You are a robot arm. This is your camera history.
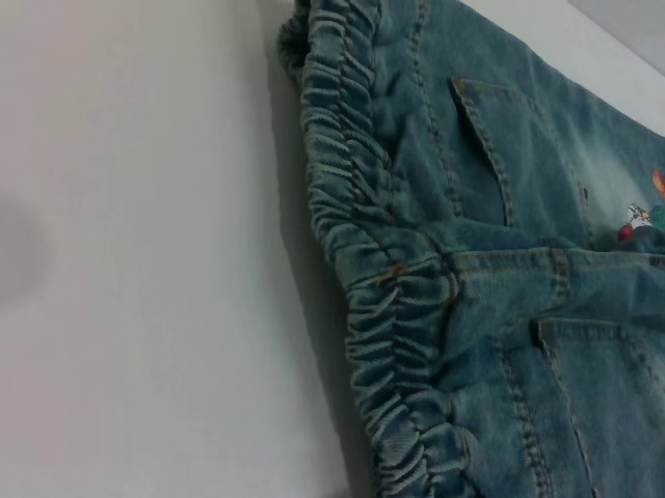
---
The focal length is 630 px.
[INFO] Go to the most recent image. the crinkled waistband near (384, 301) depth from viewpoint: 201 mm
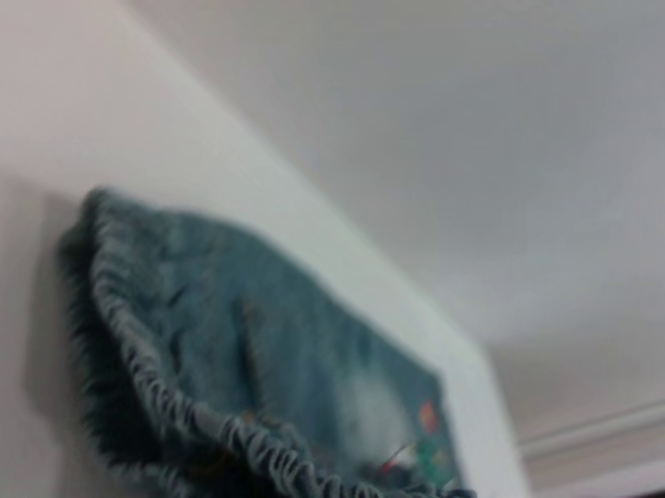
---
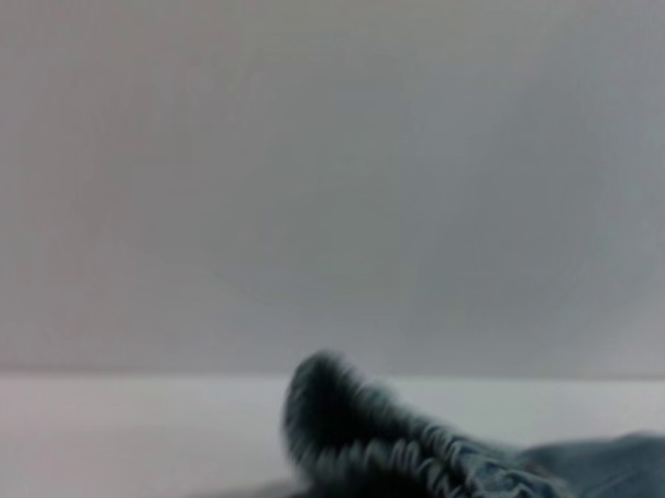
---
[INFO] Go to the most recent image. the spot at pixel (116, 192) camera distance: 311 mm
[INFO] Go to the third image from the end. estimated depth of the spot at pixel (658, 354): 375 mm
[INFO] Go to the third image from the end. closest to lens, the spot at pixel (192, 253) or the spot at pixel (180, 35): the spot at pixel (192, 253)
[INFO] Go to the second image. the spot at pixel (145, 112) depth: 348 mm
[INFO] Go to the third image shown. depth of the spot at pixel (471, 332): 498 mm
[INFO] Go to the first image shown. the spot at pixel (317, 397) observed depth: 202 mm
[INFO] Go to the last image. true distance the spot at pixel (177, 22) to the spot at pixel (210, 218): 100 mm
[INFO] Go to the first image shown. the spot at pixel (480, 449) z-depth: 217 mm
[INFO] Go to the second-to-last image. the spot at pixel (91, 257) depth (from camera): 237 mm
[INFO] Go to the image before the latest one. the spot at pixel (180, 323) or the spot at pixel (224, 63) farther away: the spot at pixel (224, 63)
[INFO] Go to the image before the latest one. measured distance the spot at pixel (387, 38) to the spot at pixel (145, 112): 173 mm
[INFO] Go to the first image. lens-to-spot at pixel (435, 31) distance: 320 mm
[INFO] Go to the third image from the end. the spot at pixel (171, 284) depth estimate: 182 mm
